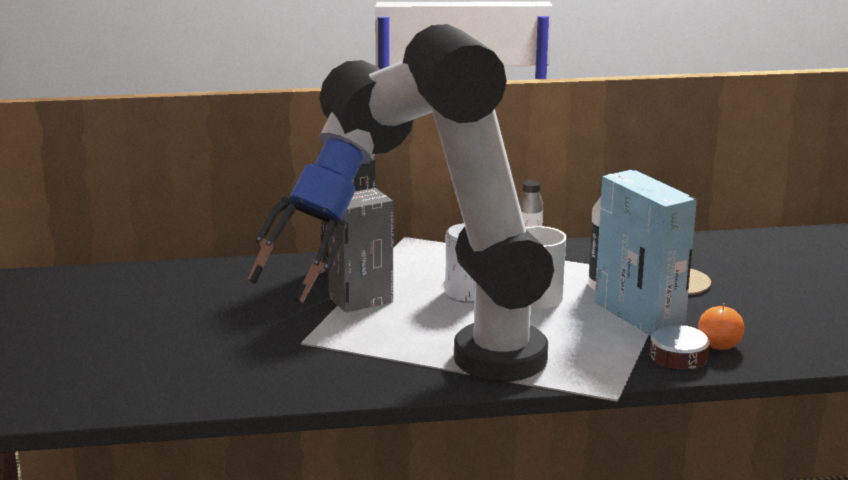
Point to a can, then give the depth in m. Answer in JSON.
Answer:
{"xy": [679, 348], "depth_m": 1.987}

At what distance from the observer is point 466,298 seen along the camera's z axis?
2190mm

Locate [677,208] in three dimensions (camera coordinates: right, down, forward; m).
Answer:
(0.372, -0.046, 2.016)

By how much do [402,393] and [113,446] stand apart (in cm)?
93.2

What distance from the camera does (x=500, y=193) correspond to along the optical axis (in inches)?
73.55

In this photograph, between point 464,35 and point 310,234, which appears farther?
point 310,234

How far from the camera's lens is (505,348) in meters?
1.97

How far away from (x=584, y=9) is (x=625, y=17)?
6.28 inches

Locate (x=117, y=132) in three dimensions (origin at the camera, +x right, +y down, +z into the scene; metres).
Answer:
(-0.537, -0.188, 2.409)

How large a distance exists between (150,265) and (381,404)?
0.62 metres

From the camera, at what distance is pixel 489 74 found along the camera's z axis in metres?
1.77

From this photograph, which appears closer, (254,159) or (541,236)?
(541,236)

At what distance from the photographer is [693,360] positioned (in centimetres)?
199.0

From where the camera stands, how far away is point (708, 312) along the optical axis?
2.05 meters

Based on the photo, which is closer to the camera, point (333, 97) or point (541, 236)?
point (333, 97)

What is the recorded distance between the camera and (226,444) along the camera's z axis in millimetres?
2684

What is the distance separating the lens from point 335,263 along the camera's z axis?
7.082 ft

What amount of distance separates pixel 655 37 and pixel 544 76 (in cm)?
200.1
